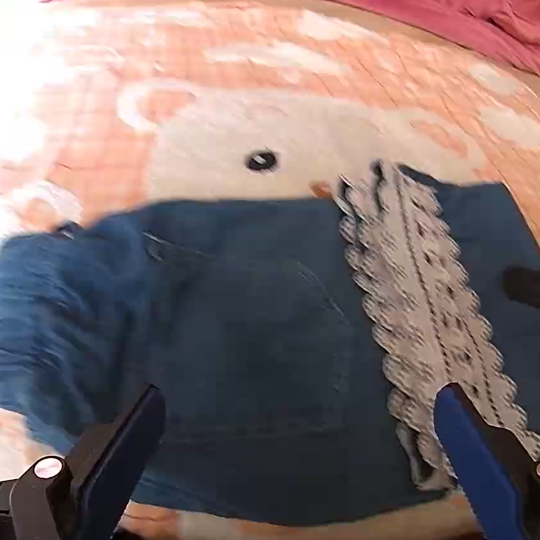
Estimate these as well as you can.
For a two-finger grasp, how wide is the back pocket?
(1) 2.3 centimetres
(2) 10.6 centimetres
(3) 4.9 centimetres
2
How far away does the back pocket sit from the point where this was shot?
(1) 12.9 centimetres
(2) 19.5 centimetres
2
